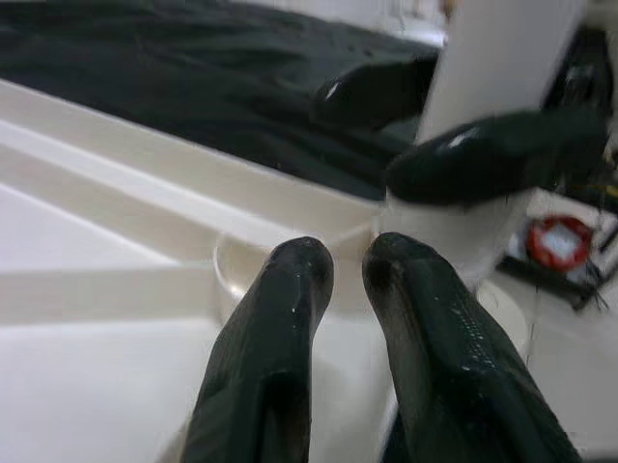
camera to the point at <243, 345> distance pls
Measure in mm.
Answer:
60mm
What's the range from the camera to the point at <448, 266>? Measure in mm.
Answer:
74mm
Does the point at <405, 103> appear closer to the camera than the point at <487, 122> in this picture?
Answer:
nope
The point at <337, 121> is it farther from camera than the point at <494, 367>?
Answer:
yep
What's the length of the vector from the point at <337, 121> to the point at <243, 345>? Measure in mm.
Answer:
131mm
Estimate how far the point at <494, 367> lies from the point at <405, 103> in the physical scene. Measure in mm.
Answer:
150mm
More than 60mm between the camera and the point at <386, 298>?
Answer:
yep
